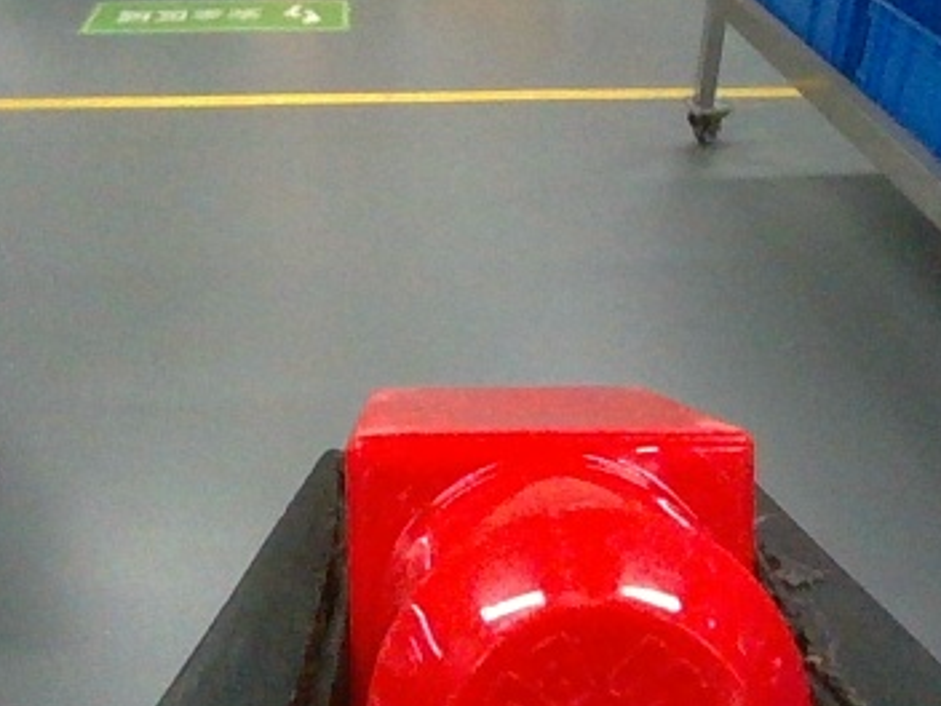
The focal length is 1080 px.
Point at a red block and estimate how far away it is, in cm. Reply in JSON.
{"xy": [581, 693], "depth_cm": 6.3}
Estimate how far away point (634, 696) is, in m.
0.06
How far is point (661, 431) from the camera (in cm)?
8.0
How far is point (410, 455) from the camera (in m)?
0.08
